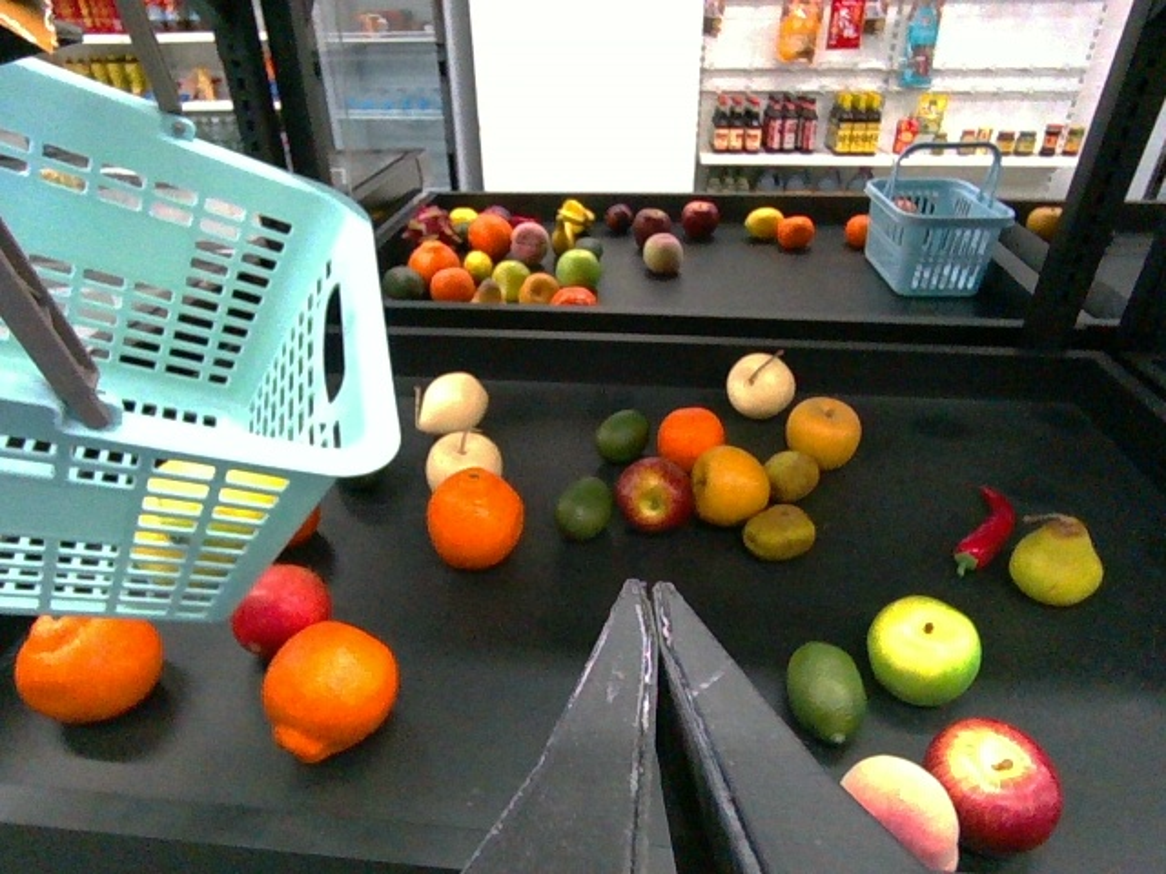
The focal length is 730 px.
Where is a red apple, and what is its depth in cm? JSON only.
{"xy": [651, 494], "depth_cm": 75.7}
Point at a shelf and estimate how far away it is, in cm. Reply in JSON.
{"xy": [1094, 701], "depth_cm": 59.2}
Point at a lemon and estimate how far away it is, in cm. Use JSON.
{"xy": [762, 223], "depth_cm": 178.2}
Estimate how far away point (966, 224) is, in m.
1.351
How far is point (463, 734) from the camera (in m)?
0.573
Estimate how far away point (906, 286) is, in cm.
142.9
